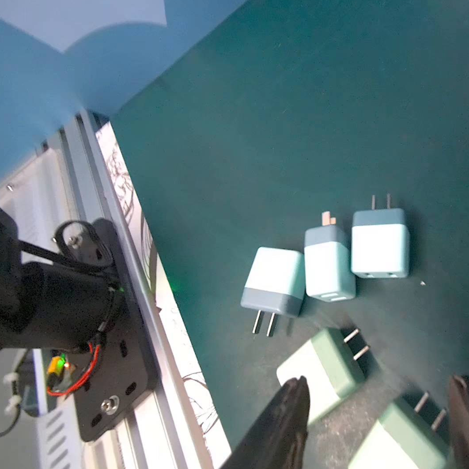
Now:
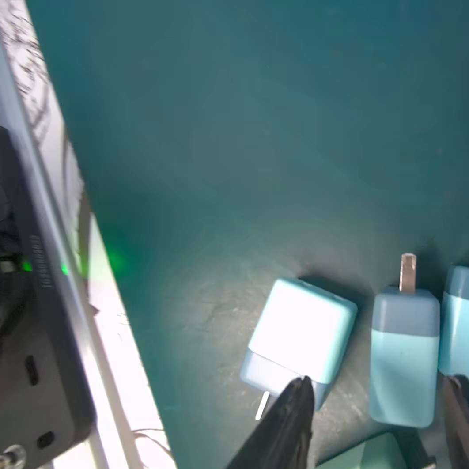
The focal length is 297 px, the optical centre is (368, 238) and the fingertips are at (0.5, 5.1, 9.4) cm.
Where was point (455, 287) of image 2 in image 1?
[354, 222]
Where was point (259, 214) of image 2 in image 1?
[251, 225]
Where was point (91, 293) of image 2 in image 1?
[157, 300]
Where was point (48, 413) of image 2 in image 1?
[132, 372]
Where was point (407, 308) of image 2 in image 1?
[320, 231]
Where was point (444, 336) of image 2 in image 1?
[350, 250]
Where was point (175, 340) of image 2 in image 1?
[206, 311]
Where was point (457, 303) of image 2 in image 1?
[355, 229]
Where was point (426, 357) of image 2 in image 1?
[334, 253]
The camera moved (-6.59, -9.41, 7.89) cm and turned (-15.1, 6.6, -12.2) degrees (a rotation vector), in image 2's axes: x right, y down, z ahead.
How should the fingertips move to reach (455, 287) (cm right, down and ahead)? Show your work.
In image 1: (354, 222)
Lens distortion: small
Corrected for the turn = (354, 222) rotated by (15.1, -6.6, 12.2) degrees = (330, 134)
Shift in y = 134 - 287 = -153 px
Pixels from centre = 134 - 238 = -104 px
Depth = (focal length * move down - pixels from centre * move ahead) / shift = (297 * (-9.41) - (-104) * 7.89) / (-153) = (-2794.77 - (-820.56)) / (-153) = -1974.21 / (-153) = 12.9 cm
Right of the camera = (x - centre x) * depth / focal length = (455 - 368) * 12.9 / 297 = 3.8 cm
Down from the camera = (y - centre y) * depth / focal length = (287 - 238) * 12.9 / 297 = 2.1 cm
From the fingertips = (right, down, depth) - fingertips = (3.8, 2.1, 12.9) - (0.5, 5.1, 9.4) = (3.3, -3.0, 3.5) cm
Between the fingers? no
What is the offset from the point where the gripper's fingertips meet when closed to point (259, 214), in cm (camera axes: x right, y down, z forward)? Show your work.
In image 1: (251, 225)
Lens distortion: small
Corrected for the turn = (251, 225) rotated by (15.1, -6.6, 12.2) degrees = (216, 109)
Shift in y = 109 - 214 = -105 px
Pixels from centre = 109 - 238 = -129 px
Depth = (focal length * move down - pixels from centre * move ahead) / shift = (297 * (-9.41) - (-129) * 7.89) / (-105) = (-2794.77 - (-1017.81)) / (-105) = -1776.96 / (-105) = 16.9 cm
Right of the camera: about -6.2 cm
Down from the camera: about -1.2 cm
From the fingertips = (right, down, depth) - fingertips = (-6.2, -1.2, 16.9) - (0.5, 5.1, 9.4) = (-6.7, -6.3, 7.5) cm
Between the fingers? no
